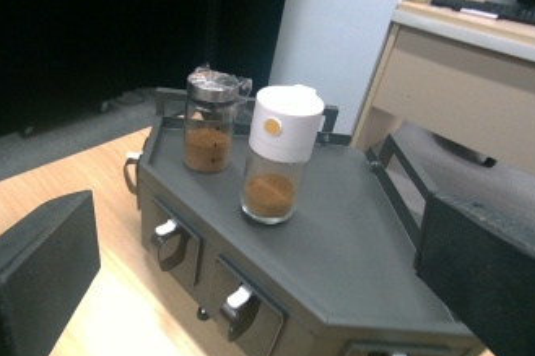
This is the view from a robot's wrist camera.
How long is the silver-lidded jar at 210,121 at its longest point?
Around 121 mm
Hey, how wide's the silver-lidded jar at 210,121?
Around 58 mm
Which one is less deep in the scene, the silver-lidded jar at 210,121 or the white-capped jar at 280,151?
The white-capped jar
